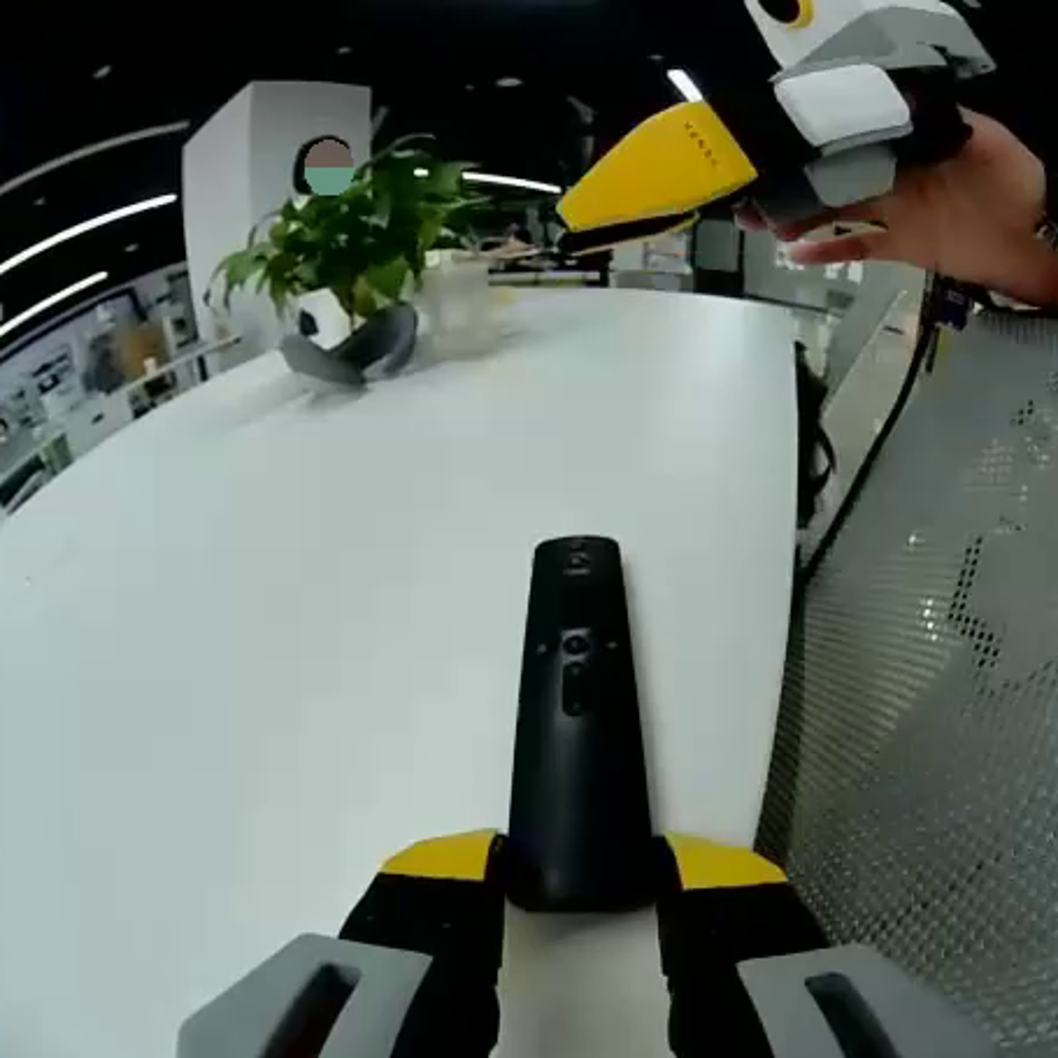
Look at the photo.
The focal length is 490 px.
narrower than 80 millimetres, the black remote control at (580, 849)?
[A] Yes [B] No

[A]

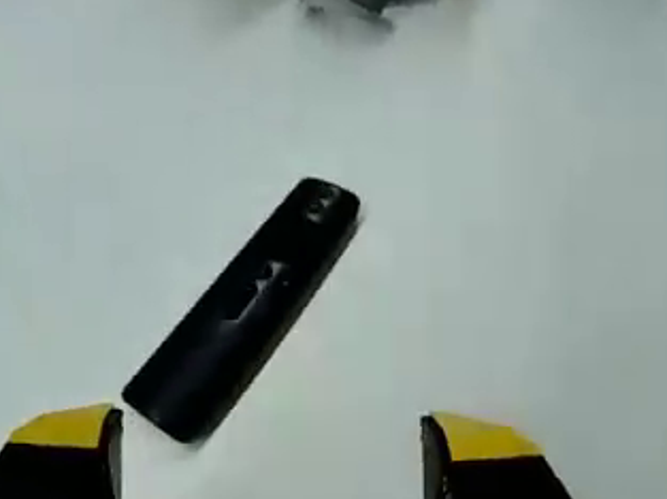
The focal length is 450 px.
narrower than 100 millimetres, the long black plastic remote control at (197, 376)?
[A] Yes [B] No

[A]

